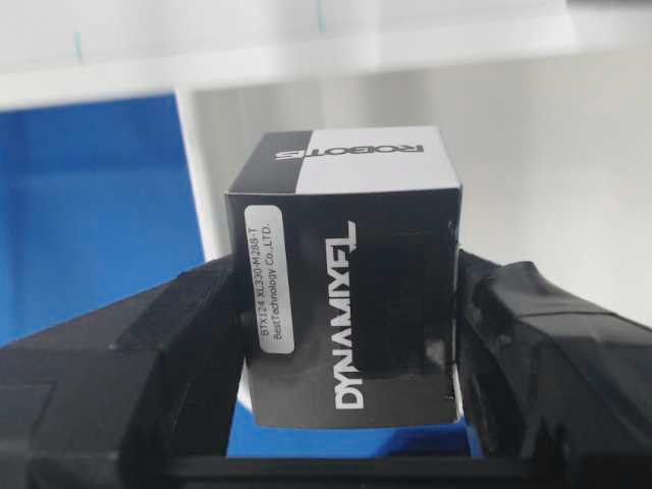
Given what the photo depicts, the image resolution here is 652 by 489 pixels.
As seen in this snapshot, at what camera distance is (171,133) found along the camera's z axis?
1.214 ft

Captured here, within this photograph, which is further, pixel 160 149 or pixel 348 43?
pixel 160 149

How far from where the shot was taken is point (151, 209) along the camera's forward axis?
388mm

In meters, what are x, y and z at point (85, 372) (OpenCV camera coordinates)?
(-0.030, 0.015, 0.083)

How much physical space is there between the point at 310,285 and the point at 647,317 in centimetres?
31.7

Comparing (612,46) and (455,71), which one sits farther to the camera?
(455,71)

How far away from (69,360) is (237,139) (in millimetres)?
297

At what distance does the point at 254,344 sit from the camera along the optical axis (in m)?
0.142

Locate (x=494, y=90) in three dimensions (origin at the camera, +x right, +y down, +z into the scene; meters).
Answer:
(0.091, -0.086, 0.348)

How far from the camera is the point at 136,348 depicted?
0.091 meters

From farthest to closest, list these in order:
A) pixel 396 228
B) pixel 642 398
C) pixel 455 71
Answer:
pixel 455 71 → pixel 396 228 → pixel 642 398

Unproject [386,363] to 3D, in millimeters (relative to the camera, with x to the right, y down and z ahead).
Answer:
(14, 23, 140)

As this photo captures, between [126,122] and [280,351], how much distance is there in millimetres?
267

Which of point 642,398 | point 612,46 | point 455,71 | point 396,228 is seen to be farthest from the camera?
point 455,71

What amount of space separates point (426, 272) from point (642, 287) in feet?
0.982

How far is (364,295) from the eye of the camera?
0.430ft

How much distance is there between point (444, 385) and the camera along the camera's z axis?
142 mm

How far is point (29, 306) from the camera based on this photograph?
41.7cm

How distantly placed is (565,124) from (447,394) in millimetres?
253

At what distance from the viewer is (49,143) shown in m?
0.379

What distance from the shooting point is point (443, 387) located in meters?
0.140

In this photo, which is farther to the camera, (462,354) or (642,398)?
(462,354)
